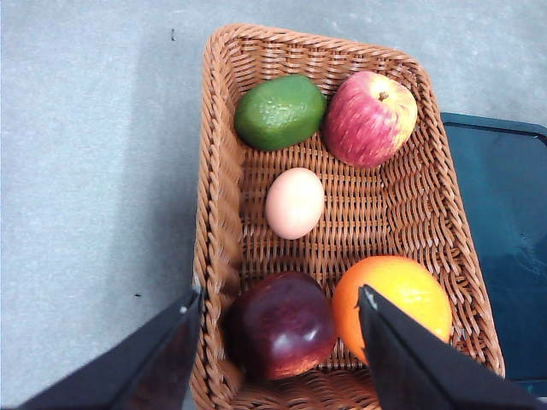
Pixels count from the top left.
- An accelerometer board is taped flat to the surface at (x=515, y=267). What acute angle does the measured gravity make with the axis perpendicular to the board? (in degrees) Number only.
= 1
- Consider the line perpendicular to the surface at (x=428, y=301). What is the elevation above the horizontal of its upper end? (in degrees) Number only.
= 87
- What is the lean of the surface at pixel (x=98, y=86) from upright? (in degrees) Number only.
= 90
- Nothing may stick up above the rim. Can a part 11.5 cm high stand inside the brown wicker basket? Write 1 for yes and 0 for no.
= 0
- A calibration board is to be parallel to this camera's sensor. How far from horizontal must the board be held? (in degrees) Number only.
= 27
